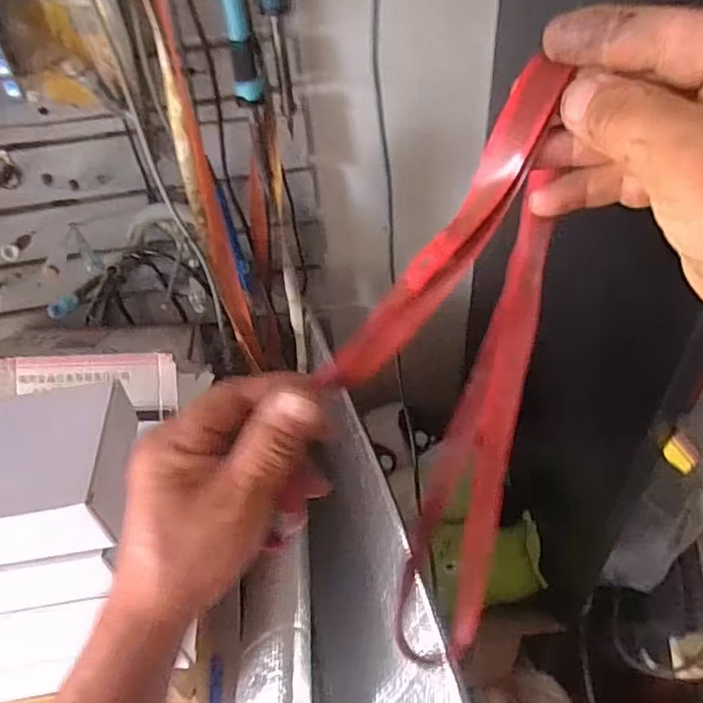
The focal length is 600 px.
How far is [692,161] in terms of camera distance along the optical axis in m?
0.197

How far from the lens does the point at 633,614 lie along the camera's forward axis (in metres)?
0.752

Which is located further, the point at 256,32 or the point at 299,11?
the point at 299,11

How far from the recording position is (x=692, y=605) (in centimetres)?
73.5

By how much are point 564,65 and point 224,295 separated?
44.9 cm

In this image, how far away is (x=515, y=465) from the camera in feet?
2.379

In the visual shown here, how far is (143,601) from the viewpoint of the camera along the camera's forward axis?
0.290 m

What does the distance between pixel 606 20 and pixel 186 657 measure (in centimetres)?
58.4

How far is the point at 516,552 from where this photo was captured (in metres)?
0.703

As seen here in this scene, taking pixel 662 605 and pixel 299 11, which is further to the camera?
pixel 662 605

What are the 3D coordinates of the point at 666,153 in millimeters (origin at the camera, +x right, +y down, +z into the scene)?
(107, -67, 203)

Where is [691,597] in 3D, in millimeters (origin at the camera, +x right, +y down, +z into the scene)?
(418, 303, 735)

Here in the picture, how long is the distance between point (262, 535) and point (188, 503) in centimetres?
4.7

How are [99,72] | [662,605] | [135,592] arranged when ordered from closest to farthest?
[135,592]
[99,72]
[662,605]

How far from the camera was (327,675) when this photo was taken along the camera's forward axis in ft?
2.518

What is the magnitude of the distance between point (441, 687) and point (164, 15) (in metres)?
0.566

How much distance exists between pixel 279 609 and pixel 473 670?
31.5 cm

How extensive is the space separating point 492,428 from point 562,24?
22.1 centimetres

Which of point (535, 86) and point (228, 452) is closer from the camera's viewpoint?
point (535, 86)

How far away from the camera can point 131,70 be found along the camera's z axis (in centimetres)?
52.0

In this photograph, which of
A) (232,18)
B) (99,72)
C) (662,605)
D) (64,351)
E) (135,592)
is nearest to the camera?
(135,592)

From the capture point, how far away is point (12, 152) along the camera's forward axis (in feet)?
1.963

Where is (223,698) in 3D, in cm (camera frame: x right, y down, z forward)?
(-13.8, 37.4, 64.4)
